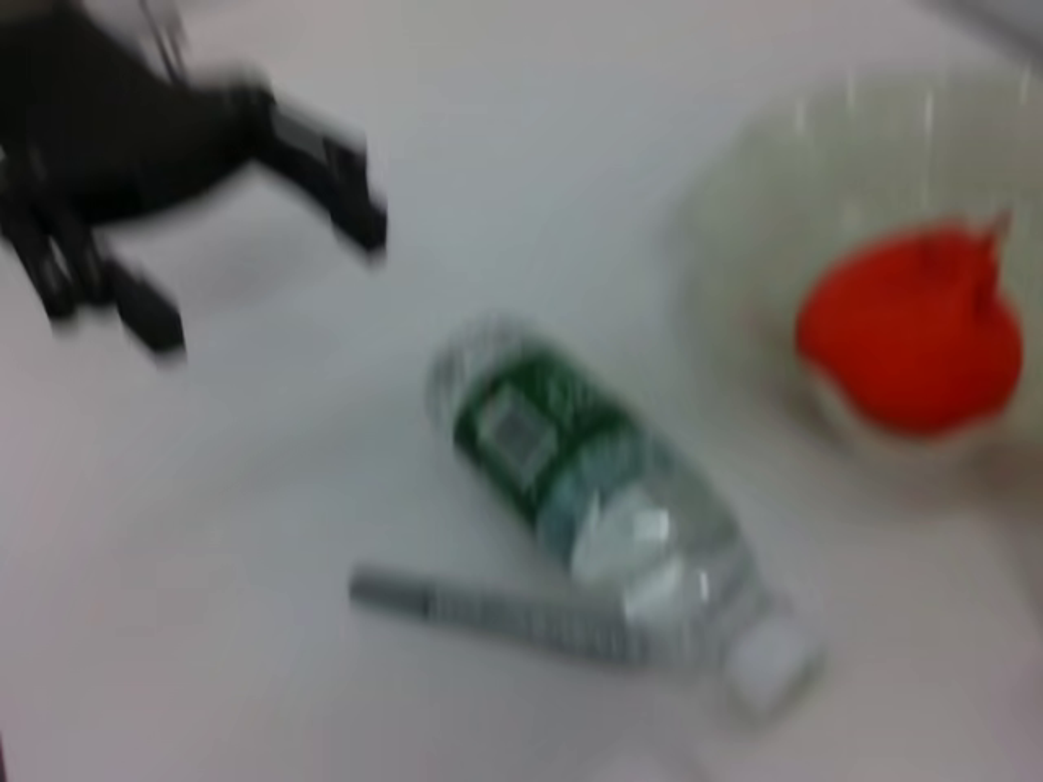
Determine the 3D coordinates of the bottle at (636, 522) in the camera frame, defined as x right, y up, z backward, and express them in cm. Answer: (3.4, -4.2, -32.4)
